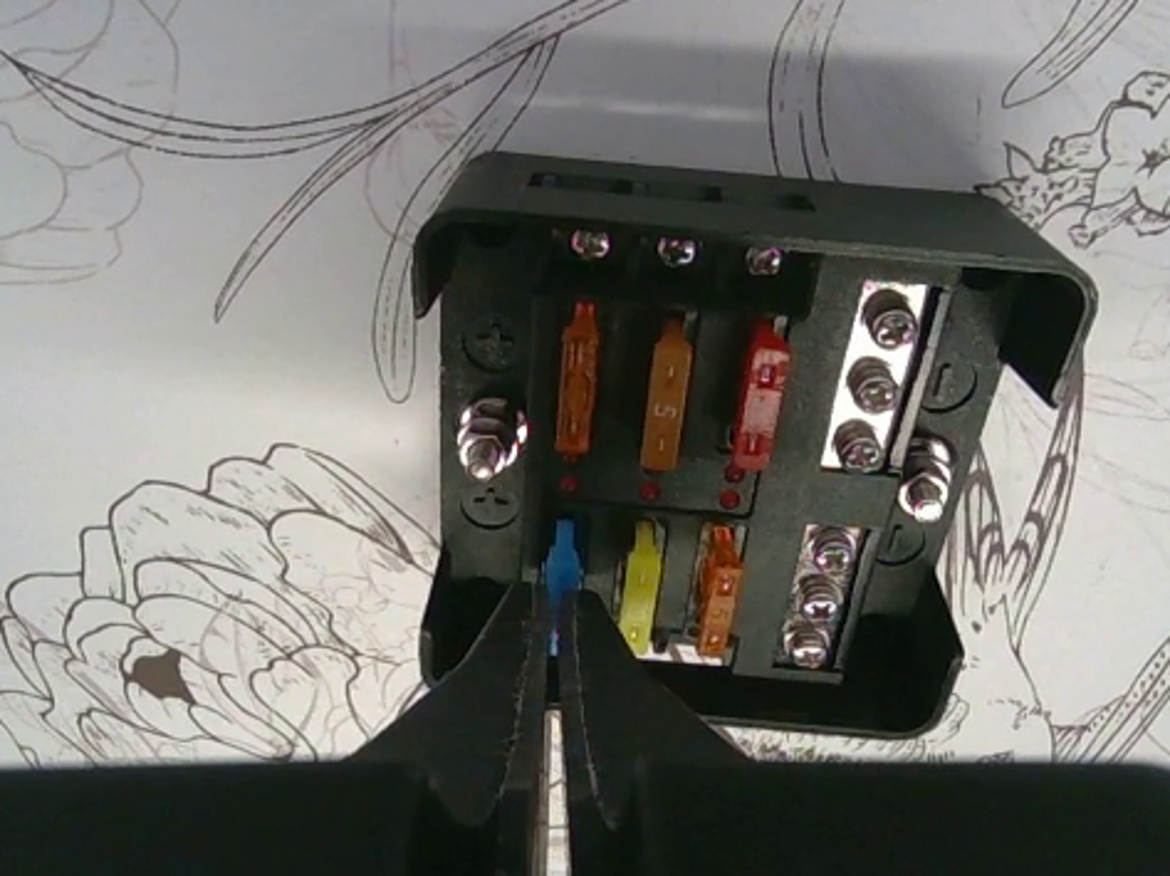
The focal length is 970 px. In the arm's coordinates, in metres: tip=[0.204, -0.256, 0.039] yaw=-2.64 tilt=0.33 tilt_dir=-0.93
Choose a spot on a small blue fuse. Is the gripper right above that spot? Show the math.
Small blue fuse: at (562, 555)
Going straight down, the gripper lands at: (533, 558)
Offset right in the picture ≈ 0.006 m
Offset up in the picture ≈ 0.004 m
Picture right, in the arm's axes = (cos(yaw), sin(yaw)) = (cos(-2.64), sin(-2.64)) = (-0.877, -0.481)
Picture up, in the arm's axes = (-sin(yaw), cos(yaw)) = (0.481, -0.877)
Move = offset right · picture right + offset up · picture up = 0.006 · (-0.877, -0.481) + 0.004 · (0.481, -0.877) = (-0.003, -0.006) m
New position = tip + move = (0.204, -0.256) + (-0.003, -0.006) = (0.201, -0.262) m
Distance to move = √((-0.003)² + (-0.006)²) = 0.007 m
Lined up (within 0.02 m)? 0.007 < 0.02, so yes
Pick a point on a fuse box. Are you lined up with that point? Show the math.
Fuse box: at (728, 463)
Going straight down, the gripper lands at: (533, 558)
Offset right in the picture ≈ 0.031 m
Offset up in the picture ≈ 0.019 m
Picture right, in the arm's axes = (cos(yaw), sin(yaw)) = (cos(-2.64), sin(-2.64)) = (-0.877, -0.481)
Picture up, in the arm's axes = (-sin(yaw), cos(yaw)) = (0.481, -0.877)
Move = offset right · picture right + offset up · picture up = 0.031 · (-0.877, -0.481) + 0.019 · (0.481, -0.877) = (-0.018, -0.032) m
New position = tip + move = (0.204, -0.256) + (-0.018, -0.032) = (0.186, -0.288) m
Distance to move = √((-0.018)² + (-0.032)²) = 0.037 m
Lined up (within 0.02 m)? 0.037 ≥ 0.02, so no
